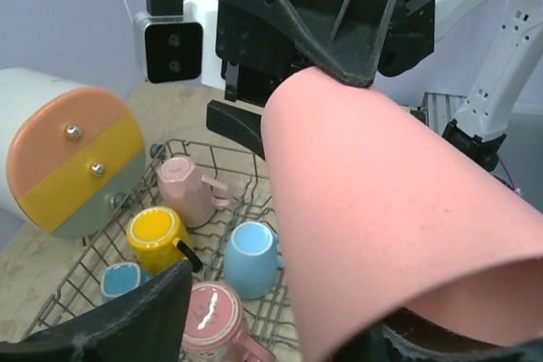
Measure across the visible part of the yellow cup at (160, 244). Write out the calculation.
Real size: about 8.3 cm
Endpoints: (136, 257), (187, 232)
Size in pixels = sqrt((187 - 136)^2 + (257 - 232)^2) = 57 px
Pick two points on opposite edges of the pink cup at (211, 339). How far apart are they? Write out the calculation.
Real size: about 7.6 cm
Endpoints: (188, 354), (244, 320)
Size in pixels = sqrt((244 - 188)^2 + (354 - 320)^2) = 66 px
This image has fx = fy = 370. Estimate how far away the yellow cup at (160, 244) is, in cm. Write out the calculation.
Distance = focal length * real size / size in pixels = 370 * 8.3 / 57 = 53.9 cm
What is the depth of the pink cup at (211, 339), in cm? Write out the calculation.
Distance = focal length * real size / size in pixels = 370 * 7.6 / 66 = 42.6 cm
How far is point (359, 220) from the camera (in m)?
0.096
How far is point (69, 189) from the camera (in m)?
0.548
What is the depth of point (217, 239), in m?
0.639
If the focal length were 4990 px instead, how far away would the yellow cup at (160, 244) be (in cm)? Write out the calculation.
Distance = focal length * real size / size in pixels = 4990 * 8.3 / 57 = 726.6 cm
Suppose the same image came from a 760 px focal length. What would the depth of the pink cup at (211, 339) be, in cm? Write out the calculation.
Distance = focal length * real size / size in pixels = 760 * 7.6 / 66 = 87.5 cm
